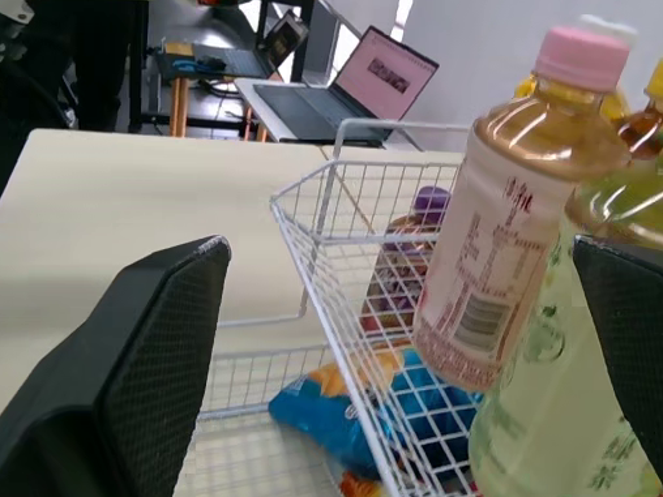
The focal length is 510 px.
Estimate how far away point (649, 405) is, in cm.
7.8
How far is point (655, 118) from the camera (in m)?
0.210
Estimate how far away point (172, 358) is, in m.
0.072
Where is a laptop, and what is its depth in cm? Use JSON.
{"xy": [384, 75], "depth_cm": 129.4}
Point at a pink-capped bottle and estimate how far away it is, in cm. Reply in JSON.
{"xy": [543, 142], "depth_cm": 18.2}
